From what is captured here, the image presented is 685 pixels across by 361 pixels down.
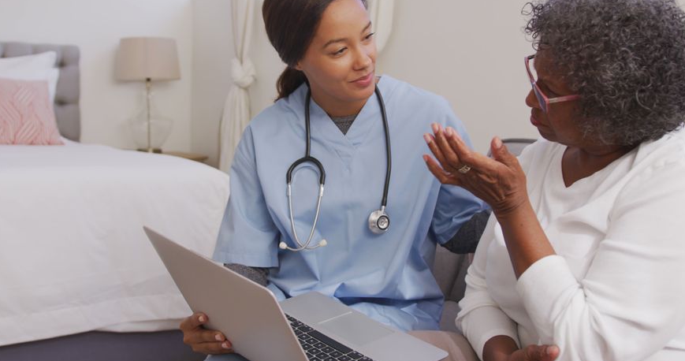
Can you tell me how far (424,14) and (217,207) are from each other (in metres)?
1.14

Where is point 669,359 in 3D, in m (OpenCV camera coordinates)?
(0.41, 0.22, 0.78)

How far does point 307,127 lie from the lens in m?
1.33

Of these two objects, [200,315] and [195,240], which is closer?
[200,315]

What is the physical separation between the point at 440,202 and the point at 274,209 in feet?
1.14

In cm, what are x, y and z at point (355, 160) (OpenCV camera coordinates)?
(3, -4, 131)

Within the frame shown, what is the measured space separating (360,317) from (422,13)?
1.71 metres

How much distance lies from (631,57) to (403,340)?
1.80 feet

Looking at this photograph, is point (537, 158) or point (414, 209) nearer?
point (537, 158)

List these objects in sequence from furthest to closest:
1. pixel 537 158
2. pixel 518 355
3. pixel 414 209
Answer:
pixel 414 209 → pixel 537 158 → pixel 518 355

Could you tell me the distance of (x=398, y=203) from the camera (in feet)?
4.22

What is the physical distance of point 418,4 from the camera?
8.34ft

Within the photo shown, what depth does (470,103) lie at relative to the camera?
7.72 ft

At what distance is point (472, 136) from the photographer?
235cm

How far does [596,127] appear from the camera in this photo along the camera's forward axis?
84 cm

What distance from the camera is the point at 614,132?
0.83 meters

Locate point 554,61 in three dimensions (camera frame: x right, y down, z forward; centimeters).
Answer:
(29, -16, 85)

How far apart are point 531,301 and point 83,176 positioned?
1.54 metres

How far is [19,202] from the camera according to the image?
5.95 feet

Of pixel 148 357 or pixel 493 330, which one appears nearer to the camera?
pixel 493 330

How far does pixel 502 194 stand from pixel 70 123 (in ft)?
11.5

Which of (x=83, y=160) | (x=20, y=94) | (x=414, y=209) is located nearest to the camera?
(x=414, y=209)

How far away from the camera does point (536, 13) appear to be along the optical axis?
95 cm
